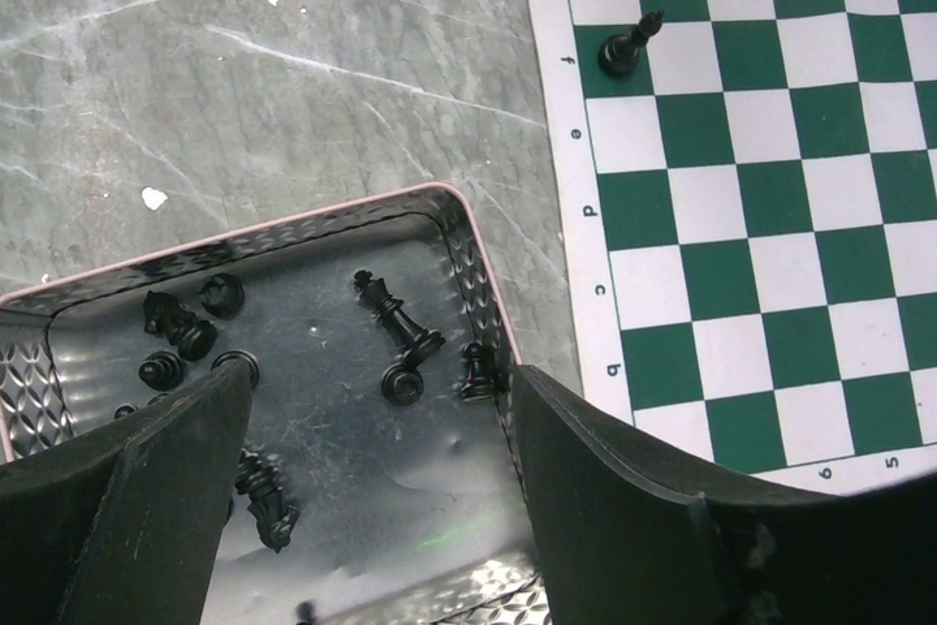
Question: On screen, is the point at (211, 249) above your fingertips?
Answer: Yes.

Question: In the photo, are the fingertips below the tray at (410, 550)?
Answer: No.

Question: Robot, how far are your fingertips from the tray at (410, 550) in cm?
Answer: Distance from the claw tips to the tray at (410, 550) is estimated at 12cm.

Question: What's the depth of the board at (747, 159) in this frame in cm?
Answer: The photo places the board at (747, 159) at a depth of 28cm.

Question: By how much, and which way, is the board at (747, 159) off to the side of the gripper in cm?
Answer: Measured left/right from the fingertips, the board at (747, 159) sits 18cm right.

